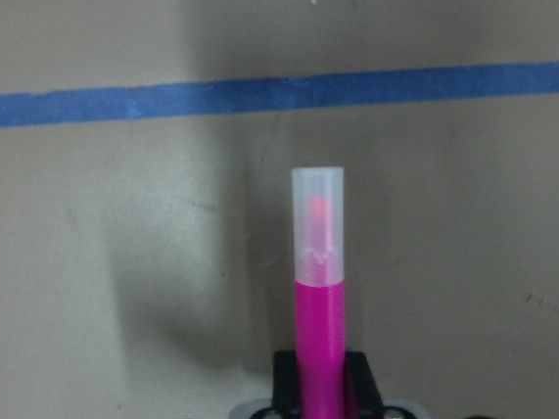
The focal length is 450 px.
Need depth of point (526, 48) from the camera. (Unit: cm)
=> Roughly 14 cm from the viewpoint.
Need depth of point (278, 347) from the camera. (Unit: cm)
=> Roughly 15 cm from the viewpoint.
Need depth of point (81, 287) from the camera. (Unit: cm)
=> Roughly 15 cm from the viewpoint.
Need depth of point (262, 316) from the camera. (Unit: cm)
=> Roughly 15 cm from the viewpoint.
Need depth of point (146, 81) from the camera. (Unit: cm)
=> Roughly 14 cm from the viewpoint.
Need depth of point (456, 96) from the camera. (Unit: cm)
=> Roughly 15 cm from the viewpoint.
